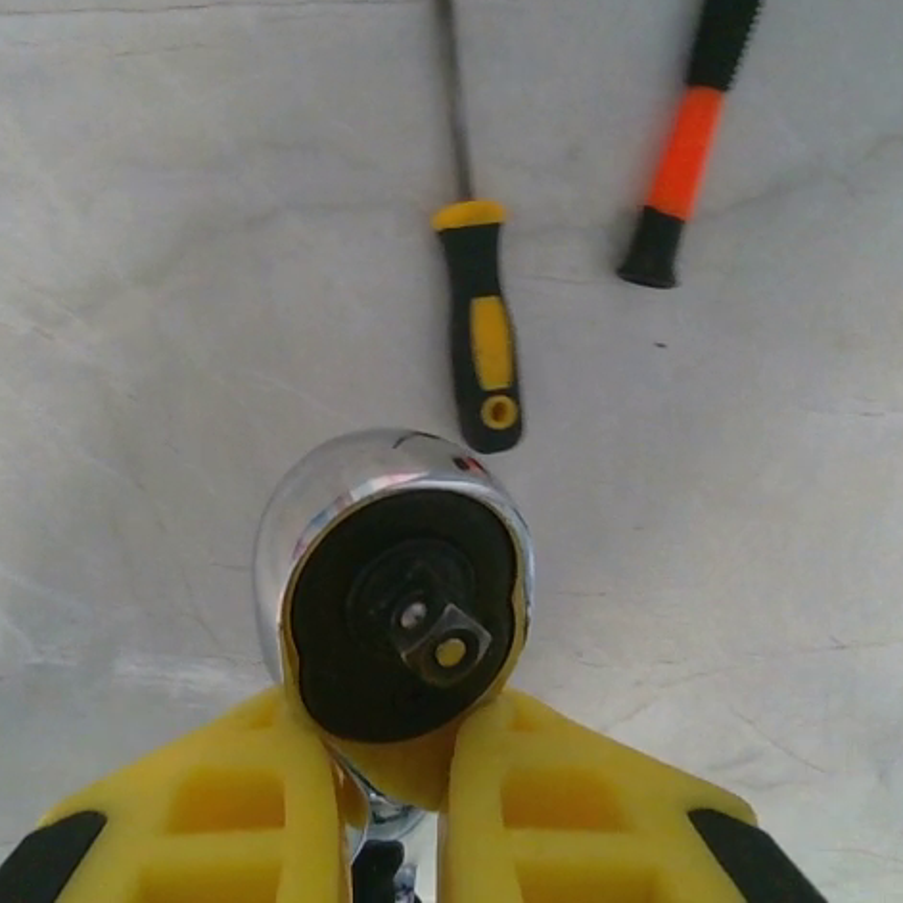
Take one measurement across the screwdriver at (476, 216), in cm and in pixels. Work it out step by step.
True size ≈ 1.8 cm
Opposite edges: (431, 220), (504, 214)
Size in pixels = √((504 - 431)² + (220 - 214)²) = 73 px
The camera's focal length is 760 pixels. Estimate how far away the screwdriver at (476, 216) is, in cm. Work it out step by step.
Depth = focal length · true size / size in pixels = 760 · 1.8 / 73 = 18.7 cm
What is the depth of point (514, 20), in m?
0.179
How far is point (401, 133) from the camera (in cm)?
17.9
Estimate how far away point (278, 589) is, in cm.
7.3
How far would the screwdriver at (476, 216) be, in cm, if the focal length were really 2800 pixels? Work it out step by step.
Depth = focal length · true size / size in pixels = 2800 · 1.8 / 73 = 69.0 cm
